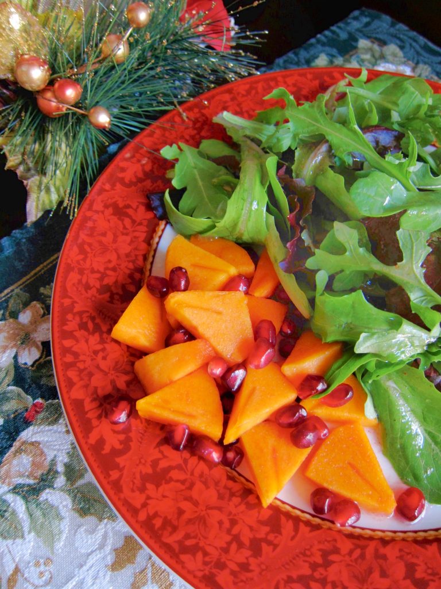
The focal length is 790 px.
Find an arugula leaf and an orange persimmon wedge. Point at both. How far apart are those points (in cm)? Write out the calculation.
Arugula leaf: pixel (198, 182), depth ≈ 39.6 cm
Orange persimmon wedge: pixel (352, 469), depth ≈ 34.1 cm
Offset in the image plane ≈ 14.7 cm
Depth offset = 39.6 − 34.1 = 5.5 cm
Straight-line distance = √(offset in the image plane² + depth offset²) = √(14.7² + 5.5²) = 15.7 cm
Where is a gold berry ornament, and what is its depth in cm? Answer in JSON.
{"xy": [31, 72], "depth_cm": 34.7}
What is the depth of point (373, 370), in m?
0.352
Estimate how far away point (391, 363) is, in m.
0.357
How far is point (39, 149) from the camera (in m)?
0.387
